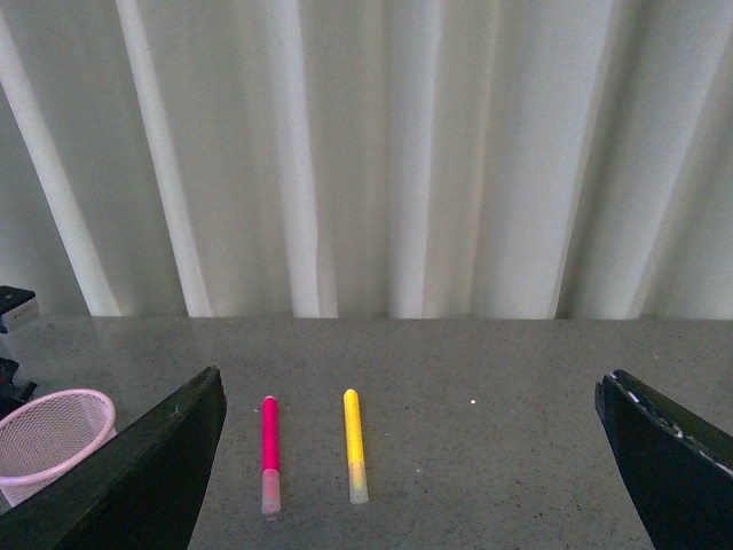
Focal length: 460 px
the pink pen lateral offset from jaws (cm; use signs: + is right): -10.3
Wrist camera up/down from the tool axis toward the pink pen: down
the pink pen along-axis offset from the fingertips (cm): 23.2
